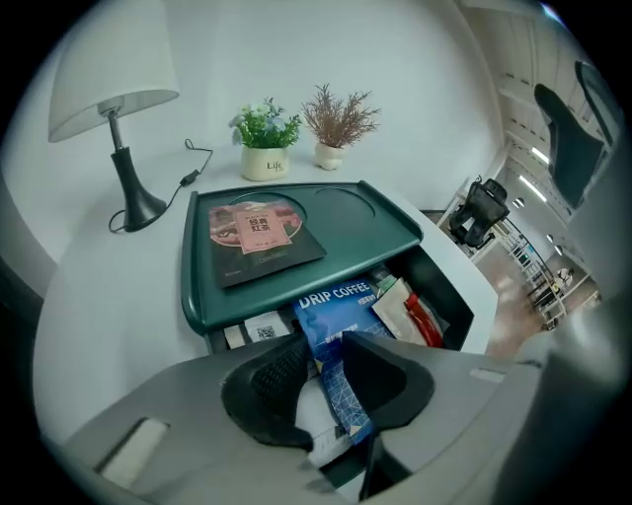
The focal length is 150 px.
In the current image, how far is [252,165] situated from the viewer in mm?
294

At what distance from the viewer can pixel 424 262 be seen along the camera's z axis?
0.546 feet

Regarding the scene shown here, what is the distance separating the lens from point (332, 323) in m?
0.112

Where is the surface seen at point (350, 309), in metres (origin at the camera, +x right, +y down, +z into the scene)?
(0.027, 0.050, 0.126)

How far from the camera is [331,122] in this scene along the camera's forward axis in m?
0.368

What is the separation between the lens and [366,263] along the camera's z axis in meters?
0.122

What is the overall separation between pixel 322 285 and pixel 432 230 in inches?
16.83

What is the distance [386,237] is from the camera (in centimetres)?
15.4

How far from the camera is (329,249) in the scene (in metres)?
0.123

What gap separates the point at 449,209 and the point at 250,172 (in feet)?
7.200

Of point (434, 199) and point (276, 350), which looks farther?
point (434, 199)

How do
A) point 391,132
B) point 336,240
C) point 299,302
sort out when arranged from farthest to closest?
1. point 391,132
2. point 336,240
3. point 299,302

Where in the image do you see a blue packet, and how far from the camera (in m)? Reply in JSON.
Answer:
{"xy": [342, 316], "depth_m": 0.119}

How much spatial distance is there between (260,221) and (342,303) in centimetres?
10.2

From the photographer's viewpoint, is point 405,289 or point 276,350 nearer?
point 276,350

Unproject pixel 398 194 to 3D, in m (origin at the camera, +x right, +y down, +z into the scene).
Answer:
(0.292, -0.216, 0.492)

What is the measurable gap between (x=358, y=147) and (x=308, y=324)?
1.362m

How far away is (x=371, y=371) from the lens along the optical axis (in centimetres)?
6.6
